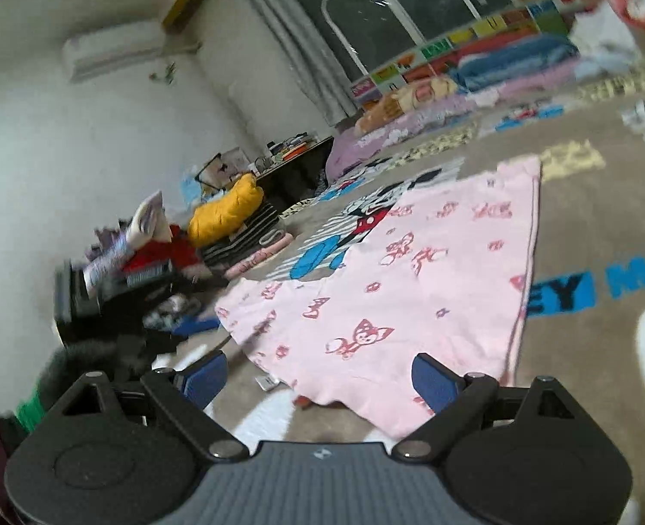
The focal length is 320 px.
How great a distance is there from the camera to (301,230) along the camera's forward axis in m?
0.775

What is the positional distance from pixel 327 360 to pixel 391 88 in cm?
185.2

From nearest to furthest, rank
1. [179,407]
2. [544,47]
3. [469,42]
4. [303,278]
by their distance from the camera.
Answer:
[179,407] → [303,278] → [544,47] → [469,42]

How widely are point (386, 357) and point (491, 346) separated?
73 mm

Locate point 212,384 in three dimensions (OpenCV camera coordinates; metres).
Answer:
(-0.039, 0.043, 0.104)

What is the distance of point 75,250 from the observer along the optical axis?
1.383 meters

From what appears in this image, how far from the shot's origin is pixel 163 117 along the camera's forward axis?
1927mm

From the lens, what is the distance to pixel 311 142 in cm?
210.9

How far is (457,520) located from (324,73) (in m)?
2.077

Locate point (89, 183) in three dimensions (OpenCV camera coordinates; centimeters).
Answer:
(-137.7, -48.9, 149.6)

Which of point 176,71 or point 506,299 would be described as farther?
point 176,71

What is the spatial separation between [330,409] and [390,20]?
2.012 meters

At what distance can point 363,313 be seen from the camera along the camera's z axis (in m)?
0.271

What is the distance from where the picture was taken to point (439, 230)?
0.324 metres

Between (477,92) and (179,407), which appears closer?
(179,407)

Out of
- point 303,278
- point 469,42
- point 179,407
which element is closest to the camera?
point 179,407

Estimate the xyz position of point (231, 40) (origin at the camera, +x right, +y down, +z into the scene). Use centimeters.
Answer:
(-69.1, -172.4, 197.6)

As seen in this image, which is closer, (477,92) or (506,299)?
(506,299)

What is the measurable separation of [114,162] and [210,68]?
121.1cm

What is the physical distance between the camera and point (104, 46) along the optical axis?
4.729 ft

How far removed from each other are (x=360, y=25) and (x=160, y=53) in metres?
1.574

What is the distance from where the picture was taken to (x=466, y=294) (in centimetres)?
20.8

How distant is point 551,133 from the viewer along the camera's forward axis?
1.369ft
